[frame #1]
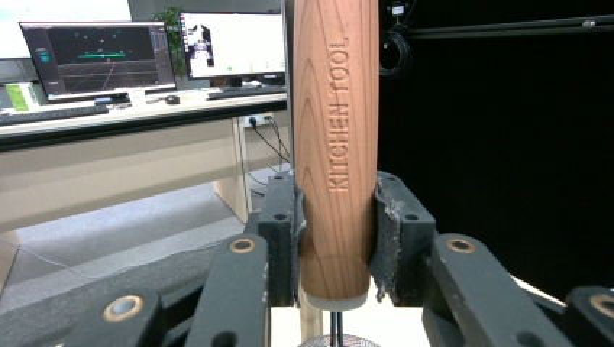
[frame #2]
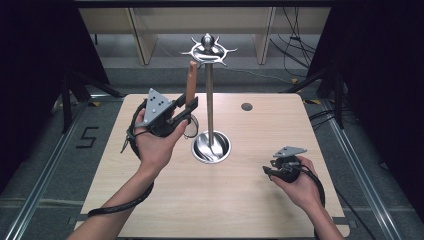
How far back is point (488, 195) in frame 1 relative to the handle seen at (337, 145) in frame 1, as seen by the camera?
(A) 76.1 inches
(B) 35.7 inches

B

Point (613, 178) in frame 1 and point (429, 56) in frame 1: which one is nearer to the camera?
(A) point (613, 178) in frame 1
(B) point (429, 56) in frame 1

A

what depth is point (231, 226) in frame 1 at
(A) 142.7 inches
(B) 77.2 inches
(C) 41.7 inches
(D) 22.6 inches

B

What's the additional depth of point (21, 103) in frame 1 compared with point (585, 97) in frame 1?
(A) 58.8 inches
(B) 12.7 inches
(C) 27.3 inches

C

